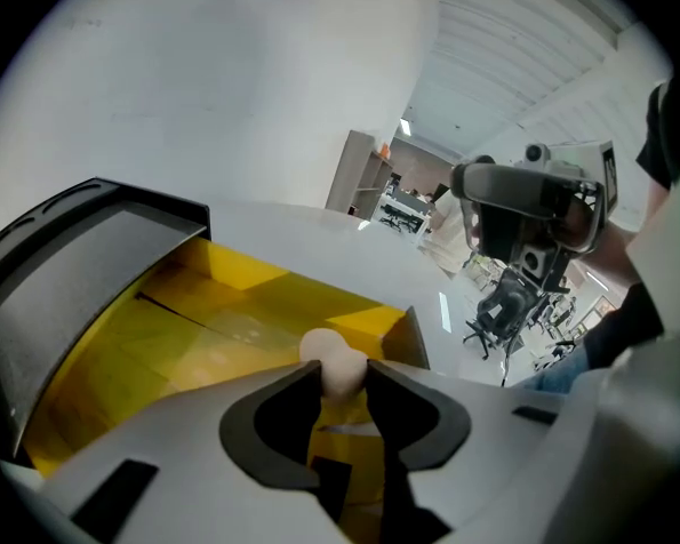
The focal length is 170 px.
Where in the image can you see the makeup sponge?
[335,361]

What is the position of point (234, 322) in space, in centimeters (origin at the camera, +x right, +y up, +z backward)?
(-8.7, -4.2, -12.8)

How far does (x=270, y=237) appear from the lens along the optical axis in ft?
0.84

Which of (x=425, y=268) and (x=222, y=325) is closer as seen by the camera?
(x=222, y=325)

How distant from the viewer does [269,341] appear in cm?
12.8

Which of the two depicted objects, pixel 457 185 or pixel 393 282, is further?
pixel 393 282

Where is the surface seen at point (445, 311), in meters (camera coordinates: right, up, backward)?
(0.178, -0.066, -0.262)

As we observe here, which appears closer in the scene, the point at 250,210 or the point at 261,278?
the point at 261,278

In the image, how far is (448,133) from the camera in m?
2.87

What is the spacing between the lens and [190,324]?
11.0cm

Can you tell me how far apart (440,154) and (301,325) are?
577.7 cm

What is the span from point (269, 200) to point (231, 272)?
19.57 inches

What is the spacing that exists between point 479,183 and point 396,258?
28.0cm

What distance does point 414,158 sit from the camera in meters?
4.27

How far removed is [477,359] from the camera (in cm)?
138.0

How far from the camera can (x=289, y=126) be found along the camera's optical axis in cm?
43.1

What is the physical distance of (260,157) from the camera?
415 millimetres

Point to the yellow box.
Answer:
[174, 329]

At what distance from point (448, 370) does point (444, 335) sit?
57mm
